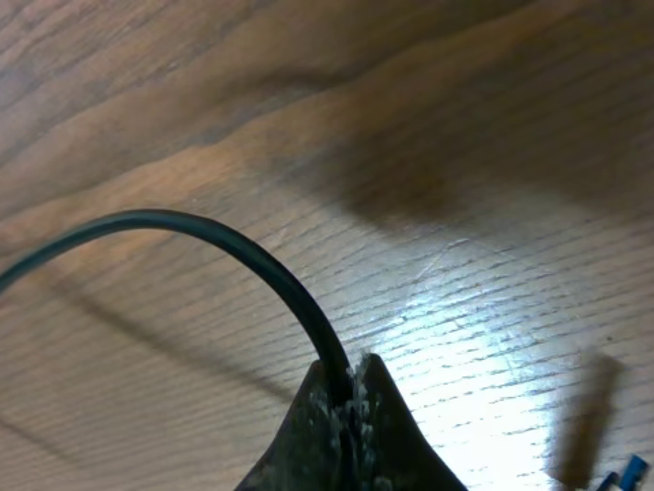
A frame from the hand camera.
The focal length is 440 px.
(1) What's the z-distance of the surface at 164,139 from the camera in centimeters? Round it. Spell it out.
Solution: fifteen centimetres
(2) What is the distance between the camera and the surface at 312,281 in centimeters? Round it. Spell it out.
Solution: fifteen centimetres
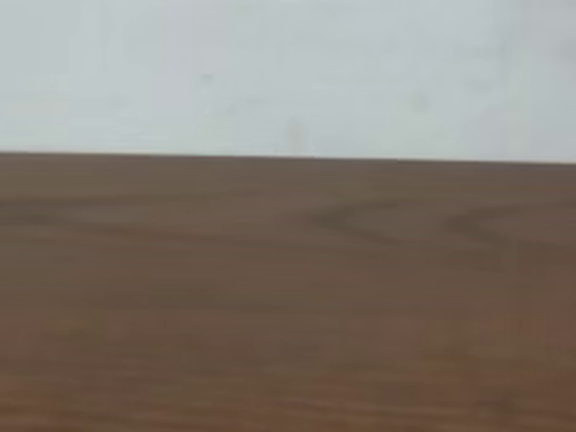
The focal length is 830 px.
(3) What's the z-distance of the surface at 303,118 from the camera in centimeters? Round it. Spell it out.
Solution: sixty-two centimetres
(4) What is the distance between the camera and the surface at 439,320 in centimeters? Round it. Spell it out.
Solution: forty-three centimetres
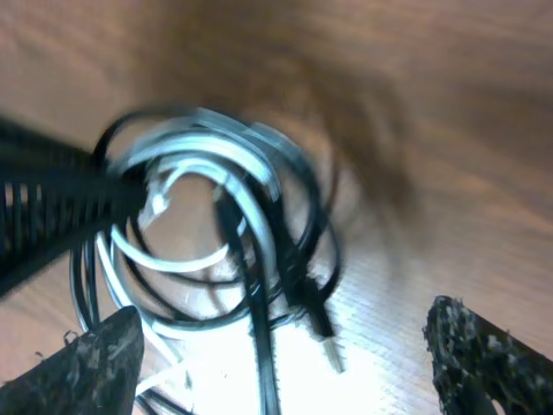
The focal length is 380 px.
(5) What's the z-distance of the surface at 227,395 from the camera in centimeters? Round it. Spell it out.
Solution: twenty-three centimetres
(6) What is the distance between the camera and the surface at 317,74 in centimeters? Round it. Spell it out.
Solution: twenty centimetres
